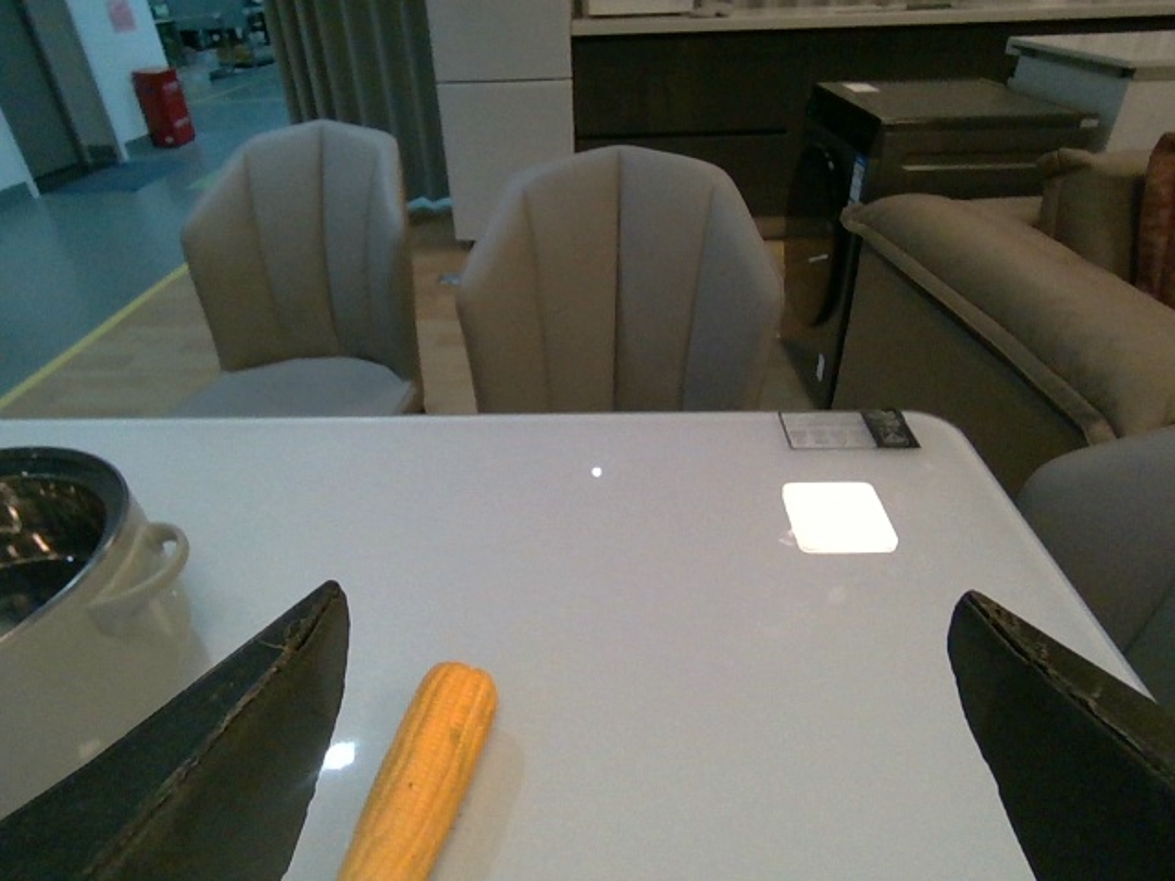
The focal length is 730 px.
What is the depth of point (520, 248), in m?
0.986
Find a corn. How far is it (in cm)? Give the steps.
Position in the image: (423, 766)
Endpoints: (384, 763), (465, 798)
Apparent span = √((465 − 384)² + (798 − 763)²) = 88 px
Real span ≈ 4.9 cm
Depth = focal length × real span / apparent span = 730 × 4.9 / 88 = 40.6 cm
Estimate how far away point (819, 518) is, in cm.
68.3
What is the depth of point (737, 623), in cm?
57.0
